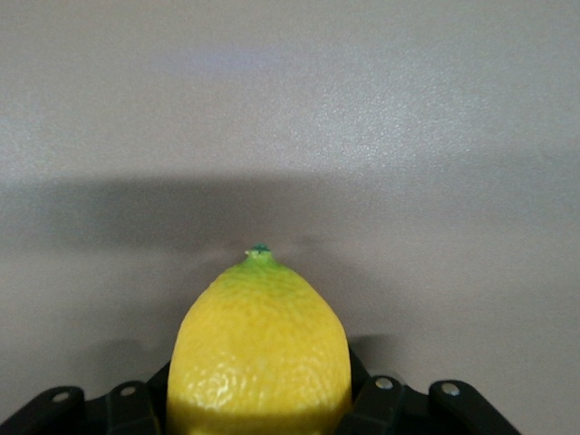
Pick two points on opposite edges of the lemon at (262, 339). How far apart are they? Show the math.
Real size ≈ 5.4 cm
Opposite edges: (177, 339), (345, 339)
Apparent size = 345 - 177 = 168 px
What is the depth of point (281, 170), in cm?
13.8
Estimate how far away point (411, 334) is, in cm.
14.9
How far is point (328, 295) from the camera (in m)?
0.146
